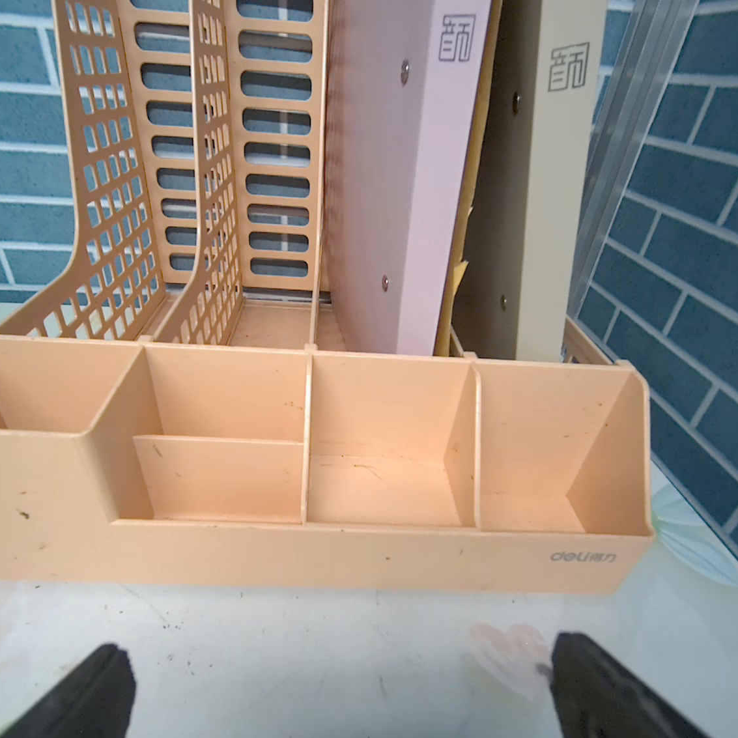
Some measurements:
Prompt: The beige file organizer seen at (x=96, y=457) sits on which side of the fingers, left or right? Answer in a sentence.
Response: That's left.

Prompt: What distance along the pointing axis separates the jaws from the beige file organizer seen at (x=96, y=457)? I need it in cm. A rough figure will do. Tell me briefly.
Response: About 8 cm.

